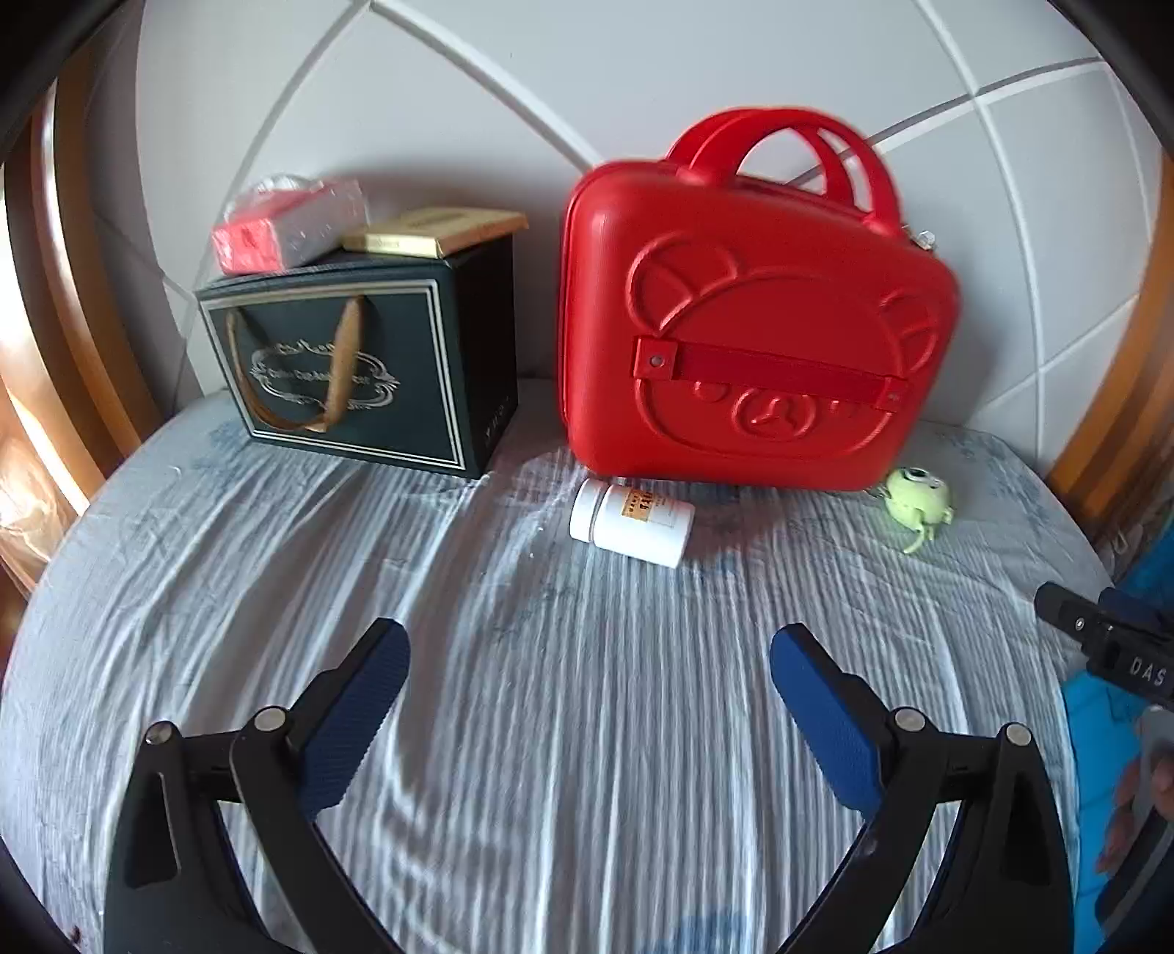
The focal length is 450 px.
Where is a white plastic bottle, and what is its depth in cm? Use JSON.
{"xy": [632, 522], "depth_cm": 29.3}
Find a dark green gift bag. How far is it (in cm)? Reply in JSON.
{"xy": [353, 368], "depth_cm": 28.4}
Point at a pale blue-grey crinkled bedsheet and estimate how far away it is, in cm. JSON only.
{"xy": [221, 558], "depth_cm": 28.8}
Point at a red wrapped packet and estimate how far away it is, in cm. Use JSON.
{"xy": [287, 221], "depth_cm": 21.3}
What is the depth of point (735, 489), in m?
0.374
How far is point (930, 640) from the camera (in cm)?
27.0
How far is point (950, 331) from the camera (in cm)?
23.5
